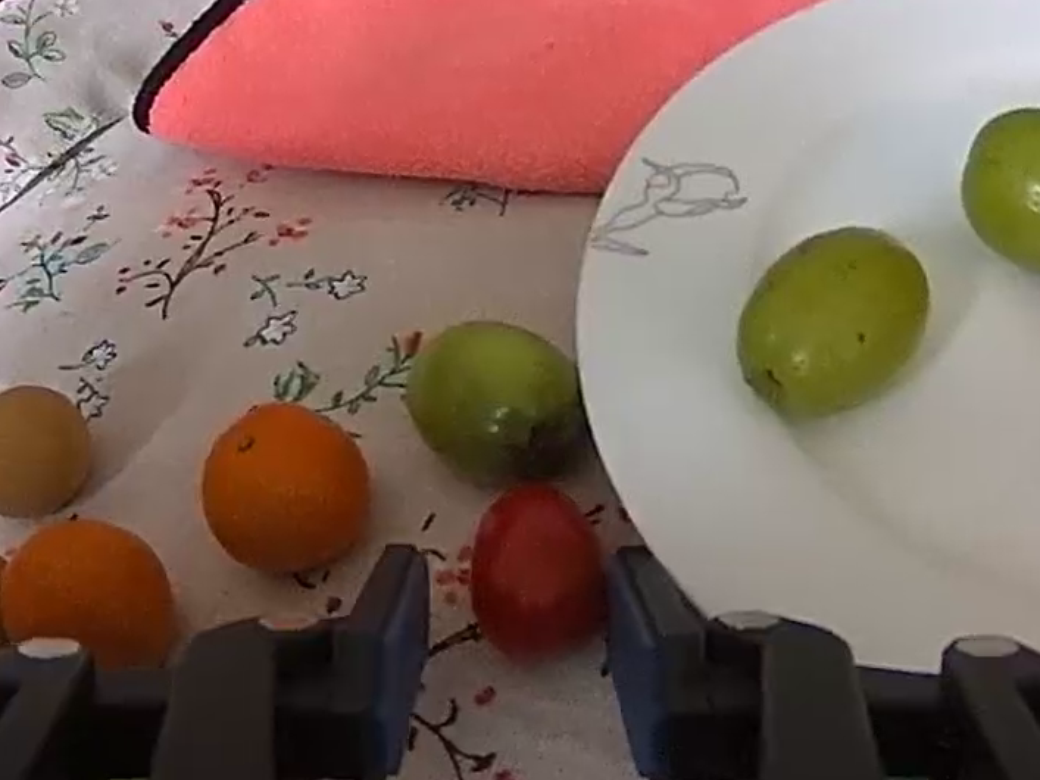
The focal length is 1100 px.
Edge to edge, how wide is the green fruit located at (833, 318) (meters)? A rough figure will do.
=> 0.03
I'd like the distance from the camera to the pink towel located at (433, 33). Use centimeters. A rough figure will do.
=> 27
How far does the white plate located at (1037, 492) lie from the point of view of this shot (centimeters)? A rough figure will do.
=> 16
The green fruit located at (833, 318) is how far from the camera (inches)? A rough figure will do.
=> 7
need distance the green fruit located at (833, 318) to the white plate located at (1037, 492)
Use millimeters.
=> 45
